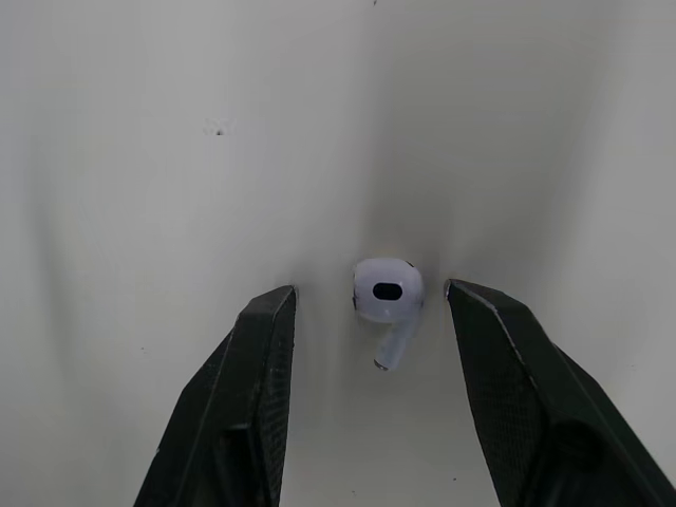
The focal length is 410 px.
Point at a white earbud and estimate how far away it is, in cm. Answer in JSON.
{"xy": [388, 284], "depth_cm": 9.8}
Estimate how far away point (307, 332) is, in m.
0.106
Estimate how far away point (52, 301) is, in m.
0.110
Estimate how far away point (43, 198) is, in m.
0.100
